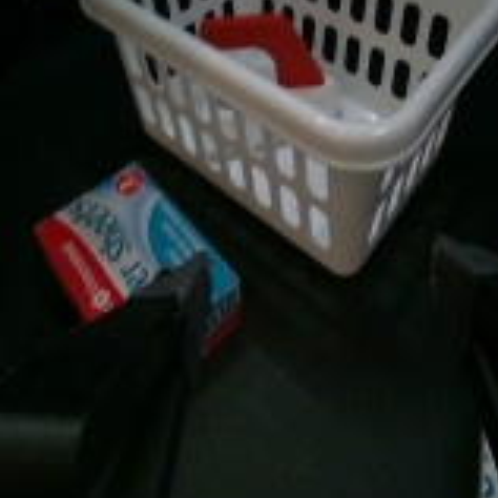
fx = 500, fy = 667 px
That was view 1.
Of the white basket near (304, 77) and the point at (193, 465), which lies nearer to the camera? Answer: The point at (193, 465) sits closer.
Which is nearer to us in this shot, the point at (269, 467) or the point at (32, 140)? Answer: It's the point at (269, 467).
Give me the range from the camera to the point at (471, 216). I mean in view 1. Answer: Its depth is about 38.0cm.
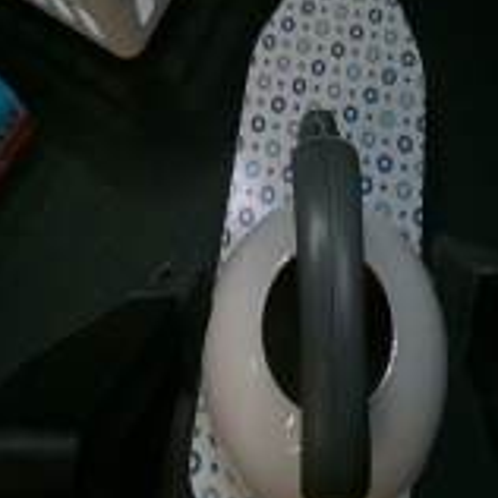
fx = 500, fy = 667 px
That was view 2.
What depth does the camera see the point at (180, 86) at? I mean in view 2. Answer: Depth: 36.4cm.
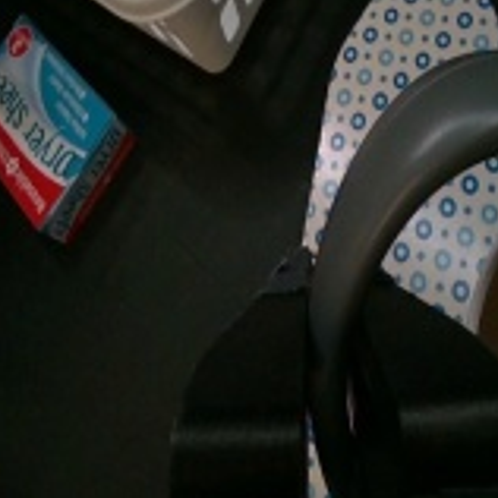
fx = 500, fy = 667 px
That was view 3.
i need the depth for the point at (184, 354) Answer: About 33.8cm.
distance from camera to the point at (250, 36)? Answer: Around 38.4cm.
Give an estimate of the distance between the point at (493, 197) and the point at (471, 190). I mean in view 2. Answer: They're about 1.5cm apart.
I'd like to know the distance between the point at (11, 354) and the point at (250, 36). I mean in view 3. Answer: They're about 25.1cm apart.
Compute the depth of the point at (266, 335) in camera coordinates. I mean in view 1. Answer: That's 33.4cm.
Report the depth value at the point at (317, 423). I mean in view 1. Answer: 29.4cm from the camera.
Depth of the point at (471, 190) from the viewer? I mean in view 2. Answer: Maybe 31.7cm.
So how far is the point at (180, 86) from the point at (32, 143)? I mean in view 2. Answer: 10.9cm or so.
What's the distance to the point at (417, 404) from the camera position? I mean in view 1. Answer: About 29.6cm from the camera.
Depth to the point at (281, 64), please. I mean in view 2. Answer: Maybe 32.4cm.
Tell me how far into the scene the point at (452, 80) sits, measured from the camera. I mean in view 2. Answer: It's roughly 33.9cm from the lens.
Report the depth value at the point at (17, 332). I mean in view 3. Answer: Around 38.3cm.
